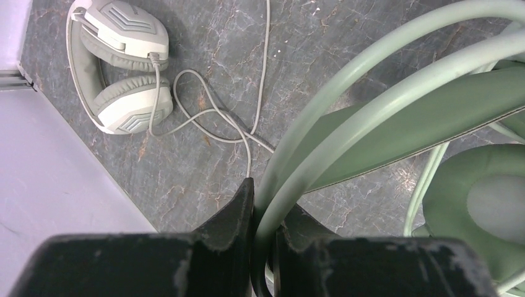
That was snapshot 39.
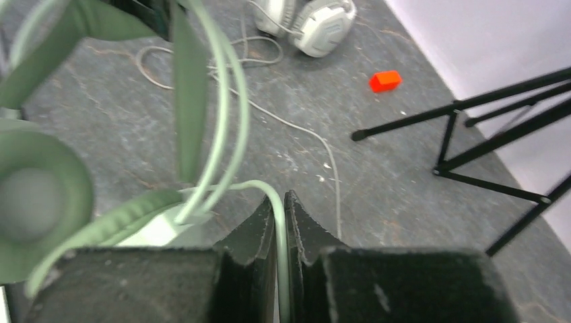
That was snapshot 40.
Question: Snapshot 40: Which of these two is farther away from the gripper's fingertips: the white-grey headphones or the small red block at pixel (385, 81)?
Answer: the small red block

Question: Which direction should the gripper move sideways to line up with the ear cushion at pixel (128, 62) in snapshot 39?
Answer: left

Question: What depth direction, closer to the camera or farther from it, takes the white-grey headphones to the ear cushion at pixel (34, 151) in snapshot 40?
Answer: closer

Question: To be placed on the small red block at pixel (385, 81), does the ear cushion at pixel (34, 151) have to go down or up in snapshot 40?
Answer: up

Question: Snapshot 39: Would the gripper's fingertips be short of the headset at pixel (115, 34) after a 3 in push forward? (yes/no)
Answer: yes

